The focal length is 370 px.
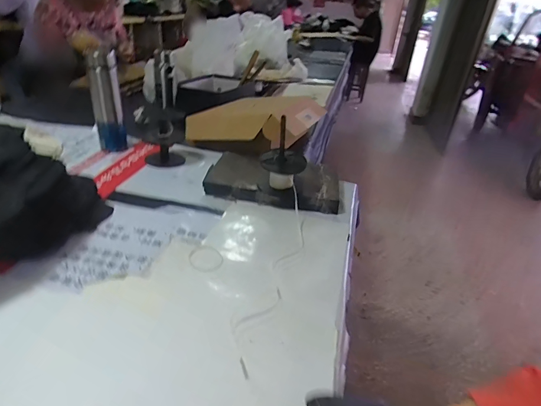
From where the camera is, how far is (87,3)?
1.552 metres

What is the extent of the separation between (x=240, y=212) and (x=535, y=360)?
1.523m

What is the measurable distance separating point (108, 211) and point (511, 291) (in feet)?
6.686

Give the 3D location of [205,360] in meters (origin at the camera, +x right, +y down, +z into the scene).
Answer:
(-0.079, 0.191, 0.441)

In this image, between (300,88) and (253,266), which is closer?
(253,266)

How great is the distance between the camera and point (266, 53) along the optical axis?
2.190m

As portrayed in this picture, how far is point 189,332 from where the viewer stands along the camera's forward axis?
476 millimetres

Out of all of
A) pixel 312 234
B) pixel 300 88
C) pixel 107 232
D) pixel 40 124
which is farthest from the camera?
pixel 300 88

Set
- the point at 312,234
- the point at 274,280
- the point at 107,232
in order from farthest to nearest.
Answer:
the point at 312,234, the point at 107,232, the point at 274,280

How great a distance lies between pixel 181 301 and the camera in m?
0.520

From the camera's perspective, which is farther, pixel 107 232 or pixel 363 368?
pixel 363 368

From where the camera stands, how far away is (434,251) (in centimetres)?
220.4

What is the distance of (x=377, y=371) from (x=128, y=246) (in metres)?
1.201

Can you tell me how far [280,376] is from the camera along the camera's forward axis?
1.412 ft

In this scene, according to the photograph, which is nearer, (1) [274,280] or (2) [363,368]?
(1) [274,280]

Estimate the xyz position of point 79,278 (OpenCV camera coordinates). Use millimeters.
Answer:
(-282, 112, 540)

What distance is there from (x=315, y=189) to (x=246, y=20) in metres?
1.475

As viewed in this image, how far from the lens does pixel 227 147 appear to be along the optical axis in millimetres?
1007

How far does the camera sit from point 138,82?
1514 millimetres

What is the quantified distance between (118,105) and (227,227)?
44.8 cm

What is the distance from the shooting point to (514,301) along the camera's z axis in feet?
6.117

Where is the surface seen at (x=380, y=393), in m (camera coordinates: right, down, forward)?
(0.403, 0.702, 1.342)

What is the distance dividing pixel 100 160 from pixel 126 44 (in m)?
1.110
